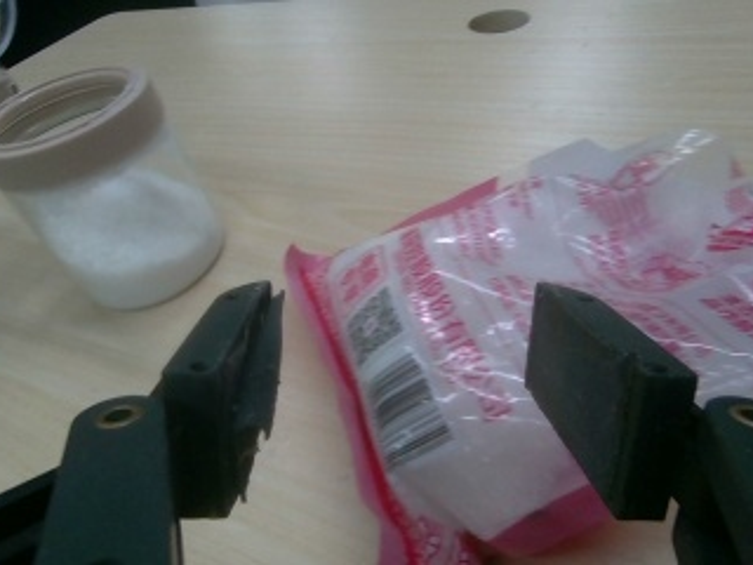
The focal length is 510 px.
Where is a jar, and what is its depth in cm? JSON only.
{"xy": [74, 147], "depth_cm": 19.2}
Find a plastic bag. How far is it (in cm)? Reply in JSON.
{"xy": [436, 347], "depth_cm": 14.5}
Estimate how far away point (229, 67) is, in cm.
45.4
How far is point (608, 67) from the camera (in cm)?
33.0
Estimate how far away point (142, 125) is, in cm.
20.9
